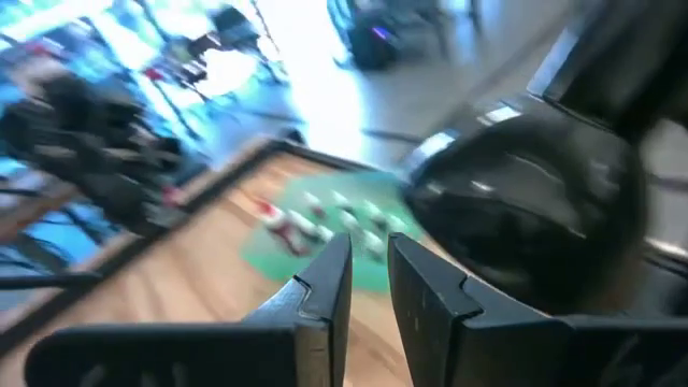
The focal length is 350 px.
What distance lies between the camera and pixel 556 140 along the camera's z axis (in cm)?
15.7

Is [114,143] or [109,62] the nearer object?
[114,143]

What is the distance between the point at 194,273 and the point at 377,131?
2225 millimetres

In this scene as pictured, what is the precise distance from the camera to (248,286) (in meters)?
0.55

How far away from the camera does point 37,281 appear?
665 mm

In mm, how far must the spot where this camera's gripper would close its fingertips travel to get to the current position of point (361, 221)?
463

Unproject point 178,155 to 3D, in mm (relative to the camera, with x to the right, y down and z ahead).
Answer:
(-266, -58, 567)

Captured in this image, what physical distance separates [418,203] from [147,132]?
50.6 cm

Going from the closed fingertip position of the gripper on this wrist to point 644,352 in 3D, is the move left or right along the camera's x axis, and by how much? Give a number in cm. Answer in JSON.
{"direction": "right", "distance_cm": 2.0}

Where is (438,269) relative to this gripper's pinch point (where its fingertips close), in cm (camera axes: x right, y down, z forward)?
(1.1, -0.1, -2.9)

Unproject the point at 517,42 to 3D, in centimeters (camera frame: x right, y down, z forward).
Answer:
(150.1, -127.5, 297.7)

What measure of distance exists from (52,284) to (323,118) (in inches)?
113.10

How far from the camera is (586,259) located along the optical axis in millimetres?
148

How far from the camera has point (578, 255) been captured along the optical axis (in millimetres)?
149

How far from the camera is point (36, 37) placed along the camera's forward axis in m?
3.17

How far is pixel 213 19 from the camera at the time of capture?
378.8 centimetres

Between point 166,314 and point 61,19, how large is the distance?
397.5cm

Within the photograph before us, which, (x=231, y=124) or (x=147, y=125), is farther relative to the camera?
(x=231, y=124)

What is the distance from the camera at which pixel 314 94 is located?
13.037 ft

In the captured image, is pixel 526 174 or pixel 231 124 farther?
pixel 231 124

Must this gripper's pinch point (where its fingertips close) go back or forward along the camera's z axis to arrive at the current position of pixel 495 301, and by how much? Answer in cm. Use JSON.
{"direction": "back", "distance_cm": 4.3}

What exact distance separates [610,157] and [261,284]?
491 millimetres

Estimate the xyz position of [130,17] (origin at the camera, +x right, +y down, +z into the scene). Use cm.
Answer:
(-212.3, -173.9, 347.2)

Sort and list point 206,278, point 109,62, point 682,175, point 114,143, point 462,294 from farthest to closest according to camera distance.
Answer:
point 109,62 → point 682,175 → point 206,278 → point 114,143 → point 462,294

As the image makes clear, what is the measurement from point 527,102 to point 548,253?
0.237 feet

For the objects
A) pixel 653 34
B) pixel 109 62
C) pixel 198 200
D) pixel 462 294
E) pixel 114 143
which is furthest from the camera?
pixel 109 62

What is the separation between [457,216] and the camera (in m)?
0.18
